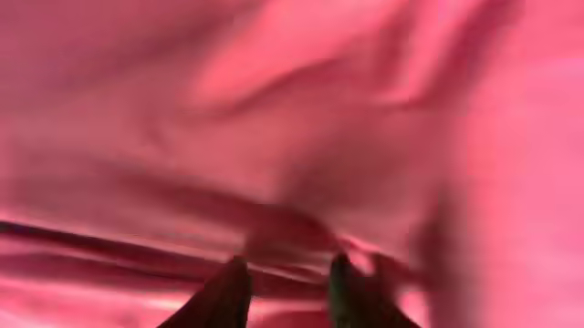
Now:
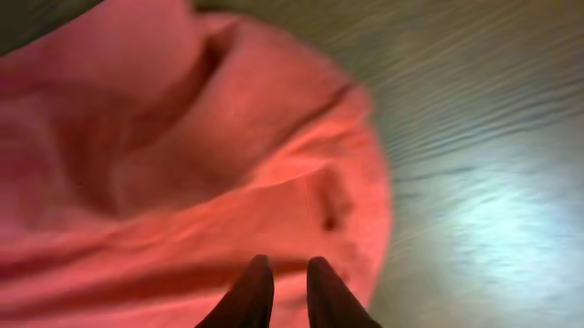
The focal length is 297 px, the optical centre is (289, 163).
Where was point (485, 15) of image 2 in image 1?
out of view
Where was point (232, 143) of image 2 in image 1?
out of view
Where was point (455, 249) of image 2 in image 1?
out of view
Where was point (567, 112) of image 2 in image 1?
out of view
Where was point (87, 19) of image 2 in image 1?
out of view
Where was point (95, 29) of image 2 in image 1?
out of view
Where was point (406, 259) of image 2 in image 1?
out of view
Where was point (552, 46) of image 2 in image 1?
out of view
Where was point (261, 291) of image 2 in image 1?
on the gripper
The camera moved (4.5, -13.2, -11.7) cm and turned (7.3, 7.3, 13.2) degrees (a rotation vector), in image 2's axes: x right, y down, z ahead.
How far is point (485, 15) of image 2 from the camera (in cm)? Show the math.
Match in image 1: out of view, so can't triangulate
Depth ≈ 14.7 cm
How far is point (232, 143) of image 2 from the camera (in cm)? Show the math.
Match in image 1: out of view, so can't triangulate
Depth ≈ 16.1 cm
